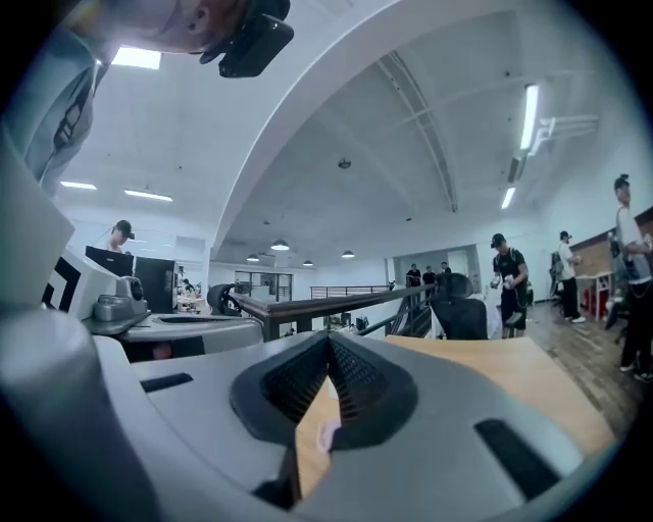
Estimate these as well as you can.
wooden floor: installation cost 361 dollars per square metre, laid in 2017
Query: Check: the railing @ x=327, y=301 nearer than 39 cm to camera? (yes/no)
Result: No.
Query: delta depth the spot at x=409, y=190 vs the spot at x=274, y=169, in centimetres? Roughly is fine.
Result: 60
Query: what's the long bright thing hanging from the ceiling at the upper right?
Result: it's a tube-style ceiling light.
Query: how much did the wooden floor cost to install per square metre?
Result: 361 dollars
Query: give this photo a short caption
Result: fisheye view of a busy white workspace
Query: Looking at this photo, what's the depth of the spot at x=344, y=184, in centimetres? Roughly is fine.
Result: 375
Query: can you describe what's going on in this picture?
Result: it's a wide fisheye view of a bright indoor space with white walls, a curved arch overhead and ceiling lights. several people are standing around, mostly on the right, and someone's face is very close to the camera at the top left. grey and black equipment fills the foreground.
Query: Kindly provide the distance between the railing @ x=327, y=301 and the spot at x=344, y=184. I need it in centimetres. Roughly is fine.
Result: 372
